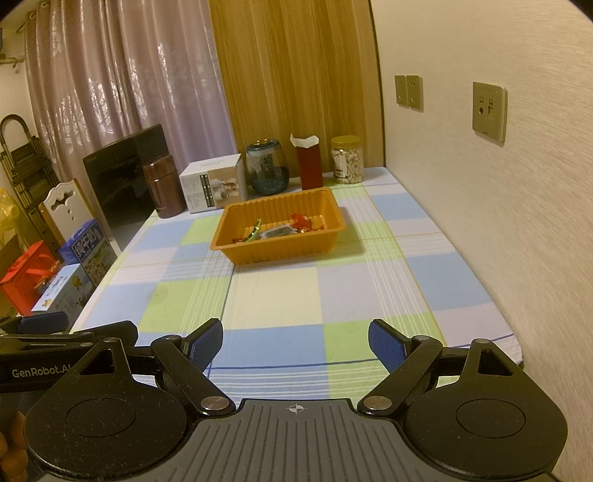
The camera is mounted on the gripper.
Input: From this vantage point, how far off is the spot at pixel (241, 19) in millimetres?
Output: 618 mm
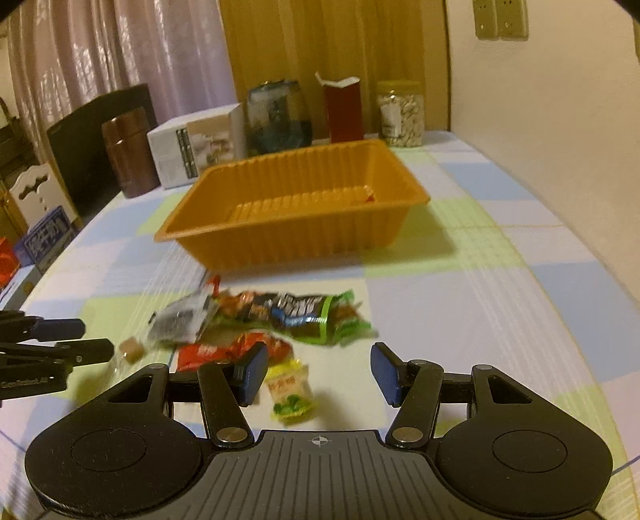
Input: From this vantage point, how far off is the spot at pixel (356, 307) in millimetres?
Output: 254 mm
